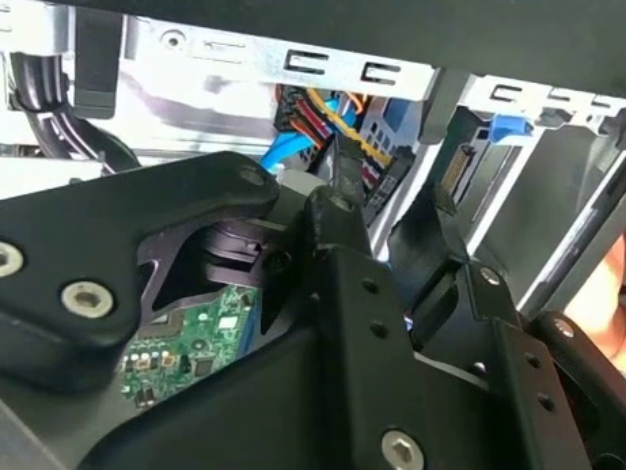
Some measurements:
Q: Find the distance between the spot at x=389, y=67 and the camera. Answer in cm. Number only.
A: 14.3
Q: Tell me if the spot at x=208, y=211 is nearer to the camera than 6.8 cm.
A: No.
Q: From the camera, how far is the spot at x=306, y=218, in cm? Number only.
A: 11.5
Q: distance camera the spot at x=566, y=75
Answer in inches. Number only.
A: 6.3
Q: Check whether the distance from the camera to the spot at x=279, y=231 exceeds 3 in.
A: Yes.
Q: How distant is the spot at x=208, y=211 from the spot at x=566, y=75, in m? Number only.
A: 0.125
